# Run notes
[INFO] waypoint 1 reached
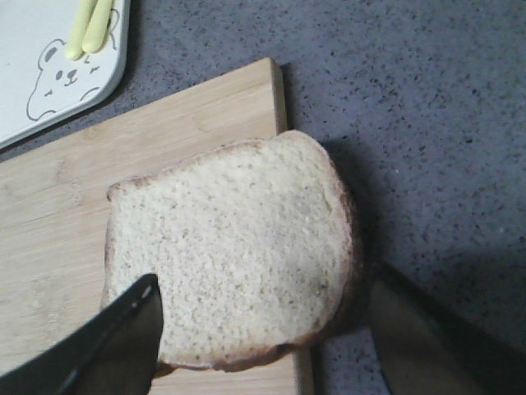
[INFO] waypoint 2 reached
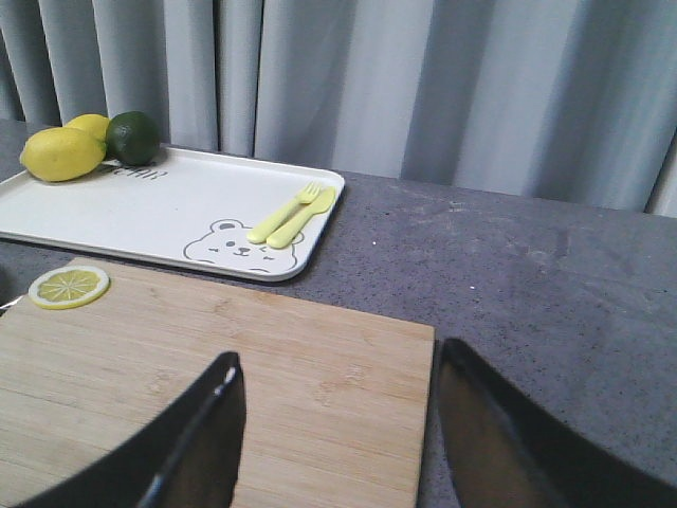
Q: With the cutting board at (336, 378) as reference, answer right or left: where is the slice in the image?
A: Left
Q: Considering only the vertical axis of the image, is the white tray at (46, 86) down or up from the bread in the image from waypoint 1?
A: Up
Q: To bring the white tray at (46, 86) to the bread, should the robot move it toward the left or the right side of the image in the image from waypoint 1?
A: Right
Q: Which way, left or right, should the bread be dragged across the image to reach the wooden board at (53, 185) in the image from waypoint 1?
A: Left
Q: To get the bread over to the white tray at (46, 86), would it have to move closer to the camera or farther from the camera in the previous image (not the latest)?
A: Farther
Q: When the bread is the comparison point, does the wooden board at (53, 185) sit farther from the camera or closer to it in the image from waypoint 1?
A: Farther
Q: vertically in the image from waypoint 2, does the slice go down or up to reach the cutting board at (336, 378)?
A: Down
